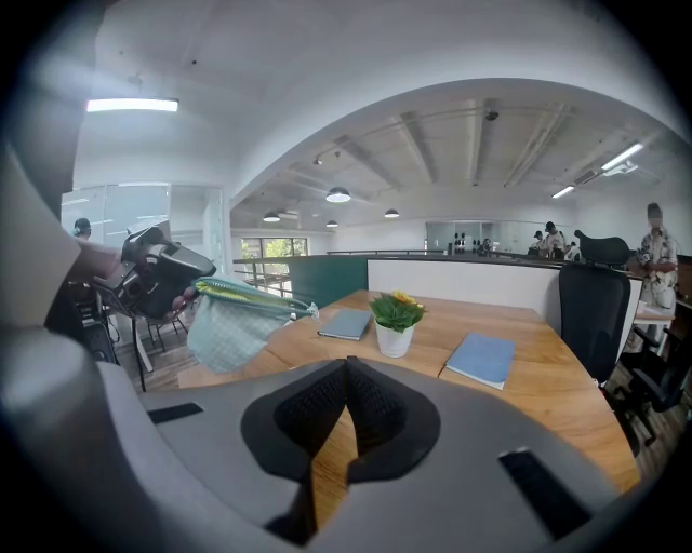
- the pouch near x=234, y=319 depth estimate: 7.6 inches
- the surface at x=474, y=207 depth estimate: 158.5 inches
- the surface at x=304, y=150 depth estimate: 56.7 inches
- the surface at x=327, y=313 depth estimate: 28.6 inches
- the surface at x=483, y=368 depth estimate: 11.5 inches
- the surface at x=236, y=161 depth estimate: 89.2 inches
